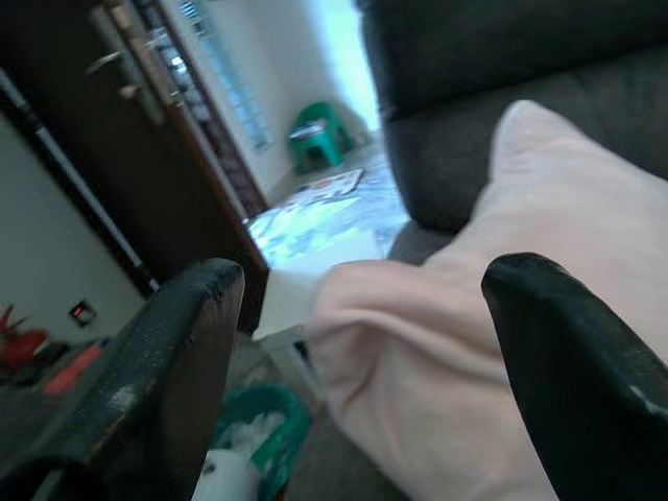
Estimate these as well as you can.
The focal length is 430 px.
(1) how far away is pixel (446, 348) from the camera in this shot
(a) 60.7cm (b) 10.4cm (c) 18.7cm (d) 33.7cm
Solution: c
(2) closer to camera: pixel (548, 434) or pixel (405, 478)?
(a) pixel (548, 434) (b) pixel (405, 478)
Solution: a
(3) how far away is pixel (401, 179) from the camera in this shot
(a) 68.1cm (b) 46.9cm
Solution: a
